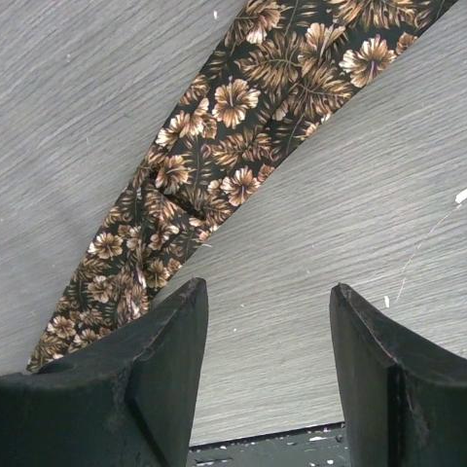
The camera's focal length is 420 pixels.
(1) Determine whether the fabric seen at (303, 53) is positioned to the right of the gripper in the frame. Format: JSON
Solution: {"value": true}
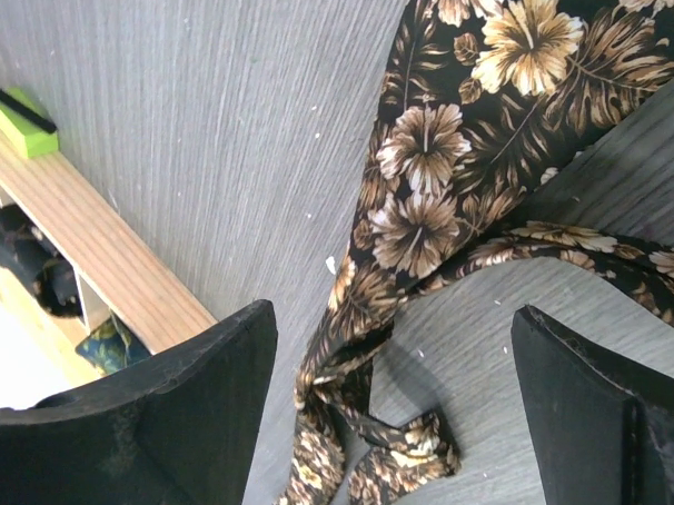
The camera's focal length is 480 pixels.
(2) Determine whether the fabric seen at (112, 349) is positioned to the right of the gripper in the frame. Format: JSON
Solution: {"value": false}
